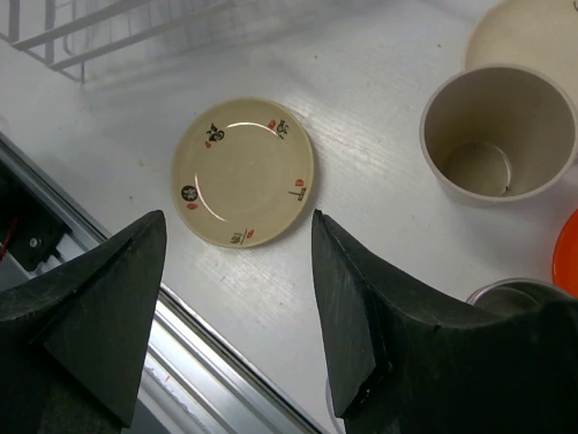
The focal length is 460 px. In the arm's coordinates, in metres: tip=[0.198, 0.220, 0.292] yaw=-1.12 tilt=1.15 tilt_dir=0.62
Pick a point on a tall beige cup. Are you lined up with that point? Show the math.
Tall beige cup: pixel (498, 125)
Where the gripper would land, going straight down: (364, 258)
Gap right in the image ≈ 0.115 m
Gap up in the image ≈ 0.099 m
Image right, in the arm's axes = (cos(yaw), sin(yaw)) = (cos(-1.12), sin(-1.12)) = (0.436, -0.900)
Image up, in the arm's axes = (-sin(yaw), cos(yaw)) = (0.900, 0.436)
Move = gap right × image right + gap up × image up = 0.115 × (0.436, -0.900) + 0.099 × (0.900, 0.436) = (0.139, -0.060) m
Target = tip + move = (0.198, 0.220) + (0.139, -0.060) = (0.337, 0.160) m
Length of the move = √(0.139² + (-0.060)²) = 0.151 m
Lined up (within 0.02 m)? 0.151 ≥ 0.02, so no
